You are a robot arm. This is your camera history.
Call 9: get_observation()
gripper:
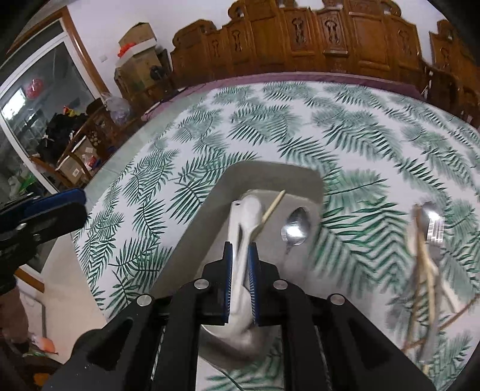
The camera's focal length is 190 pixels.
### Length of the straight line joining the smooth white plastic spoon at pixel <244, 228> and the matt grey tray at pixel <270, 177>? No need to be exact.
~7 centimetres

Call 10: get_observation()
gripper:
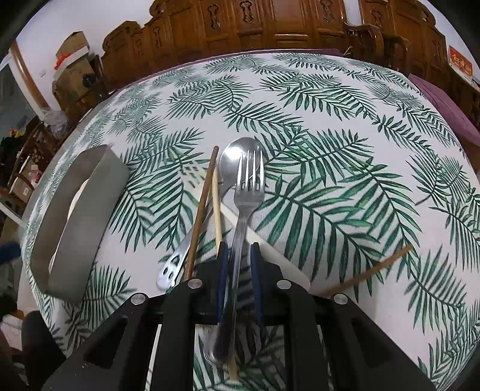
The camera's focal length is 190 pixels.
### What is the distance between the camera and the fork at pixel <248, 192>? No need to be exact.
Somewhere near 16 centimetres.

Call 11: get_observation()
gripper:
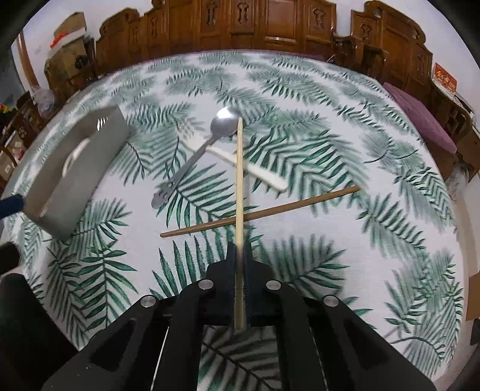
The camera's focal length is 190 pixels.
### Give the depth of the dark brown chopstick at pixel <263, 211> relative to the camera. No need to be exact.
I'd say 16 centimetres.

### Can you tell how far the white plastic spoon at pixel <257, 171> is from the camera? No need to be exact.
18 centimetres or so.

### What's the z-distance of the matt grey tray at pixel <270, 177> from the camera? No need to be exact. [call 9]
Approximately 23 centimetres.

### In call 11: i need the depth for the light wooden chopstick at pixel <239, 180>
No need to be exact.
It's about 17 centimetres away.

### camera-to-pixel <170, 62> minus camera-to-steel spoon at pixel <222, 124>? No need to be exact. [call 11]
27 centimetres farther.

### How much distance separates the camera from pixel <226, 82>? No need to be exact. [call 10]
It's roughly 32 centimetres from the lens.

